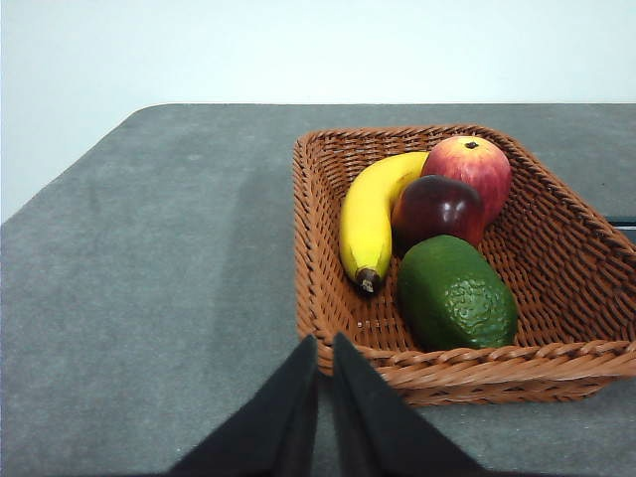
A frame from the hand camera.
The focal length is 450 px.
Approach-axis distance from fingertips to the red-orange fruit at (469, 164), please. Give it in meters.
0.227 meters
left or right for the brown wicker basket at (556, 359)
right
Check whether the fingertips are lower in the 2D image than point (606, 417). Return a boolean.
false
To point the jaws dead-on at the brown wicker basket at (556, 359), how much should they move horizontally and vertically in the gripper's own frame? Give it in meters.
right: 0.097 meters, down: 0.044 meters
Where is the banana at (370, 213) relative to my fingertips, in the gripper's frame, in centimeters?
right: 3.0 centimeters, down: 2.3 centimeters, forward: 19.7 centimeters
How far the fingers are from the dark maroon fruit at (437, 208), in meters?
0.195 meters
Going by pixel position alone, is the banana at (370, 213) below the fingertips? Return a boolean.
false
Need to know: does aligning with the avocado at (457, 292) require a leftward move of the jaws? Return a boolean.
false
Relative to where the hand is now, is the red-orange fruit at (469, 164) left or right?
right
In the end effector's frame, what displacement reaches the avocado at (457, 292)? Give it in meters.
right: 0.067 meters, down: 0.037 meters, forward: 0.103 meters
